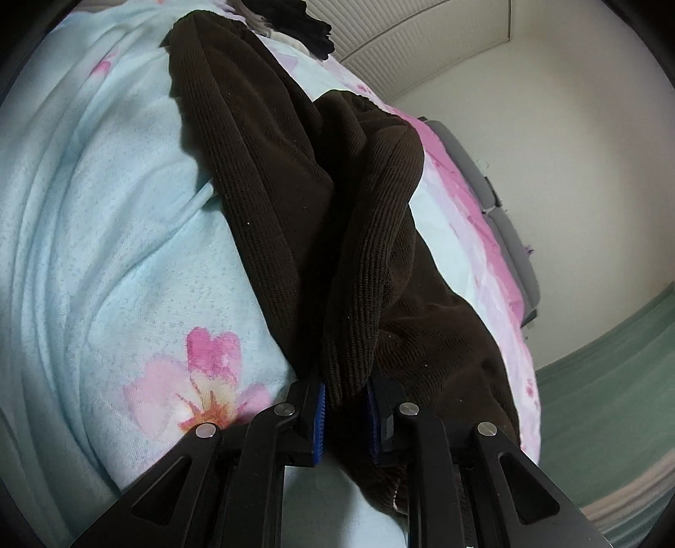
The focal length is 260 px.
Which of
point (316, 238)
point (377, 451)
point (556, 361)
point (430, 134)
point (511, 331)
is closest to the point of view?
point (377, 451)

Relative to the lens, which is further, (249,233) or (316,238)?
(316,238)

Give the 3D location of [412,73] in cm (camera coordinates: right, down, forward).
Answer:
(66.2, -197.9, 169.7)

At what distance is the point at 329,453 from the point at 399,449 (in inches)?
1.92

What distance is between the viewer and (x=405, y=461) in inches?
2.39

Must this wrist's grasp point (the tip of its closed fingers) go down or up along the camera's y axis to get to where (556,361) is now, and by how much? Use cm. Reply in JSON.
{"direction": "down", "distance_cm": 64.9}

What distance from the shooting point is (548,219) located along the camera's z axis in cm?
167.8

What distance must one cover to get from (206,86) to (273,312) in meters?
0.131

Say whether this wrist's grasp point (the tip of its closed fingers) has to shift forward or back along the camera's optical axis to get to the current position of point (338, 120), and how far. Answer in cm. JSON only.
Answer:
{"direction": "forward", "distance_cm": 3.7}

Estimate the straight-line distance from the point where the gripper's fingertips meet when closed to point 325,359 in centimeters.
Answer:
3.6

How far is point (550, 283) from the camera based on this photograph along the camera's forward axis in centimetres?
176.3

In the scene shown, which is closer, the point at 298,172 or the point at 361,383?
the point at 361,383

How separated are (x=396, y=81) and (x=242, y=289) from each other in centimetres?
257.4

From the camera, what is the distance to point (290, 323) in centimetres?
10.4

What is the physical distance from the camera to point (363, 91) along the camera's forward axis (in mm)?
696

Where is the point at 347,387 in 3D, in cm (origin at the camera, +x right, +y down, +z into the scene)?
(0.3, 3.6, 9.1)

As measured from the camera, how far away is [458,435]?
64mm

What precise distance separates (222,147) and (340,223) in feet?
0.240

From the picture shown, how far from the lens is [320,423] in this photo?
2.89 inches

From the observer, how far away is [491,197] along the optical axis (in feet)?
5.742

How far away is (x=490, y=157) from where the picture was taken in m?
1.810

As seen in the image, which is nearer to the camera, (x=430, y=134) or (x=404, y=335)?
(x=404, y=335)

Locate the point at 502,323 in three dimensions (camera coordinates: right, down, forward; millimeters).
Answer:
(424, 89, 584)

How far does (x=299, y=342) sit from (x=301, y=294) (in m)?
0.020

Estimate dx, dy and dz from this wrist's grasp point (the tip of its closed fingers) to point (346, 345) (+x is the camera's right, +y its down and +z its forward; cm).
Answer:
(0.1, -1.6, -3.6)

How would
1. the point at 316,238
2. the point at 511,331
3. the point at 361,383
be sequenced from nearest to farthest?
the point at 361,383 < the point at 316,238 < the point at 511,331

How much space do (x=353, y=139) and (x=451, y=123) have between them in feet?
8.095
